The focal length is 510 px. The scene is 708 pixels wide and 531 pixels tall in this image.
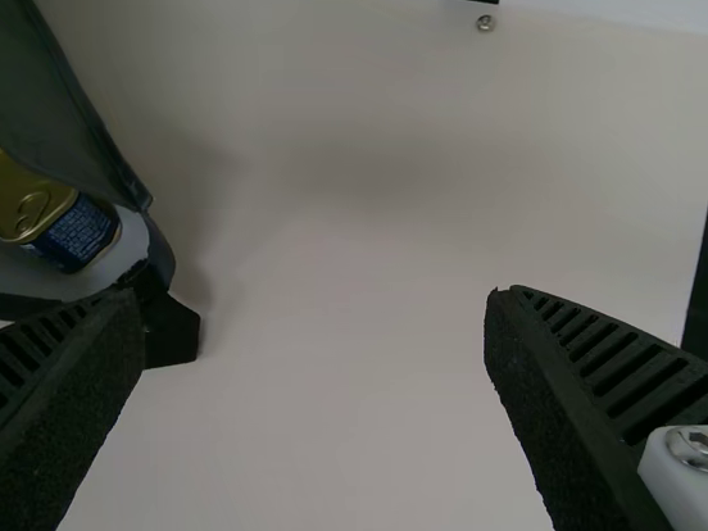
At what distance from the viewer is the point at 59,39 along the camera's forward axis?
41.8 cm

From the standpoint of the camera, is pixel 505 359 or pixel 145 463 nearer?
pixel 505 359

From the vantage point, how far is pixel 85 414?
0.087m

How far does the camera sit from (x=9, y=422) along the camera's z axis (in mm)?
70

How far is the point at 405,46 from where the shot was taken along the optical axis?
36.3cm

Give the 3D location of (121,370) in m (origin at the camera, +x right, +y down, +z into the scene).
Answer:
(-0.048, 0.022, 0.103)

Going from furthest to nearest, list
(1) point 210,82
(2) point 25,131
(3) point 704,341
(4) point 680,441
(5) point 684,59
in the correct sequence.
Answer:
(1) point 210,82 > (5) point 684,59 > (3) point 704,341 > (2) point 25,131 > (4) point 680,441

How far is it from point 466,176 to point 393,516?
210 millimetres

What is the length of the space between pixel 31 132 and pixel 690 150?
14.22 inches

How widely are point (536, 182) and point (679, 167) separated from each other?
3.35 inches

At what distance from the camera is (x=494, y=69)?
347mm

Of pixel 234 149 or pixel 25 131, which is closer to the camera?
pixel 25 131

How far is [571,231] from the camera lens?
30.8cm

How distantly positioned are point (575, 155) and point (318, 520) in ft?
0.887

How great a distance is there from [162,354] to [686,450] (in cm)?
30.7

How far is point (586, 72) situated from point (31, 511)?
0.371m

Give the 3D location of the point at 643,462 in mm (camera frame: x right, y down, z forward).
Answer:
(37, 25, 63)

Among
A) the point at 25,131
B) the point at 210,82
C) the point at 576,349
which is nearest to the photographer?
the point at 576,349

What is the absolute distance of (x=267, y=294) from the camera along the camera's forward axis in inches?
12.86

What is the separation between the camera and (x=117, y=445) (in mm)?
313

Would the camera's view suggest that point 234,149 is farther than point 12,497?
Yes

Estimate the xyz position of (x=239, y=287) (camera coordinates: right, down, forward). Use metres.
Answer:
(-0.075, 0.015, 0.331)

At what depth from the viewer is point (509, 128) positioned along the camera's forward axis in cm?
33.3
